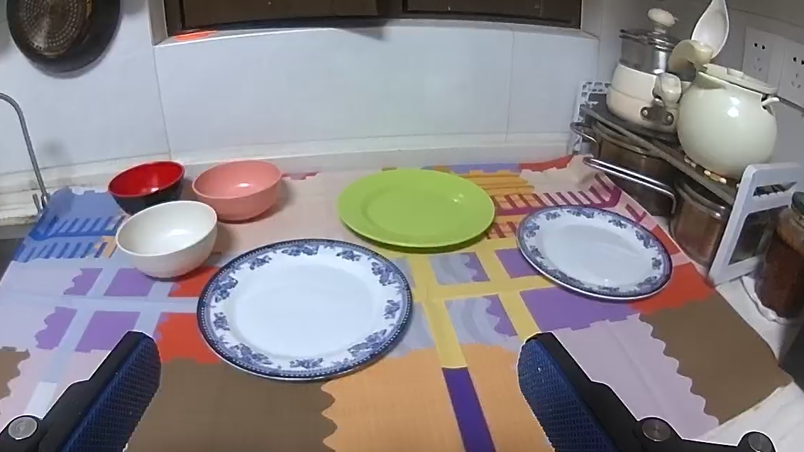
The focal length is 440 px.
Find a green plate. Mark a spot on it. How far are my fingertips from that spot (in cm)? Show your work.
Where the fingertips would meet: at (343, 325), depth ≈ 12.9 cm
Green plate: at (416, 208), depth ≈ 58.2 cm
Forward = object depth - fingertip depth = 58.2 - 12.9 = 45.3 cm
Right of the fingertips ≈ 10.2 cm
Down from the fingertips ≈ -3.2 cm
Total distance = √(forward² + right² + down²) = √(45.3² + 10.2² + (-3.2)²) = 46.5 cm
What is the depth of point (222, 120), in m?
0.65
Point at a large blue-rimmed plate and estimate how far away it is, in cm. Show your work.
Pixel: (305, 307)
Edges: (196, 310), (413, 310)
Apparent size = 413 - 196 = 217 px
Real size ≈ 20.7 cm
Depth = focal length · real size / apparent size = 440 · 20.7 / 217 = 42.0 cm
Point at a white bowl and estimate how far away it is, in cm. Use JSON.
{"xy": [167, 236], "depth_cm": 51.1}
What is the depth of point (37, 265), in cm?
48.8
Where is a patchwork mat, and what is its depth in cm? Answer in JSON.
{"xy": [262, 419], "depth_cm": 30.3}
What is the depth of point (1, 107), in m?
0.59
